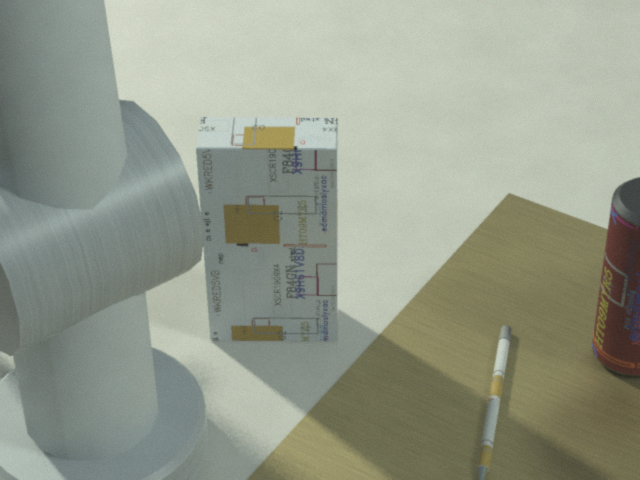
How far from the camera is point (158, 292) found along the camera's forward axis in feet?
3.64

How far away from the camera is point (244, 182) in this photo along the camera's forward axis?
3.223 feet

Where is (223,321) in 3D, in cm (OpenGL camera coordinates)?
(-6.6, -5.6, -105.8)

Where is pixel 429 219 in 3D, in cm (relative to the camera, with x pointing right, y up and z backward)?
(8.3, 1.6, -117.2)

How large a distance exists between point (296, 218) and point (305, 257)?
0.03 m

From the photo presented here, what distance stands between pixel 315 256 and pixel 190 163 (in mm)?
244

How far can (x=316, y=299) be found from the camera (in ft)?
3.42

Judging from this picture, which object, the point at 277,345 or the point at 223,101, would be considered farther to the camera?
the point at 223,101

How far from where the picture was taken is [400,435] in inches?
39.30

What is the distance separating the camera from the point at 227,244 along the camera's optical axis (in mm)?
1015

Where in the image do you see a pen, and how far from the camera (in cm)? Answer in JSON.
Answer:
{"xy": [494, 402], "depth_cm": 101.0}

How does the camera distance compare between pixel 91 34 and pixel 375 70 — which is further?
pixel 375 70

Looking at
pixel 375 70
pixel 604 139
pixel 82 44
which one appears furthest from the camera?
pixel 375 70

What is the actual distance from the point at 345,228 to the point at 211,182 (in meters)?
0.20

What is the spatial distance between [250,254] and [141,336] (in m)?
0.13

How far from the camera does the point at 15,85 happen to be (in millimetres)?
774

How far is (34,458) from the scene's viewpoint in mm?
940

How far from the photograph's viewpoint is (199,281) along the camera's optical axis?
3.673ft
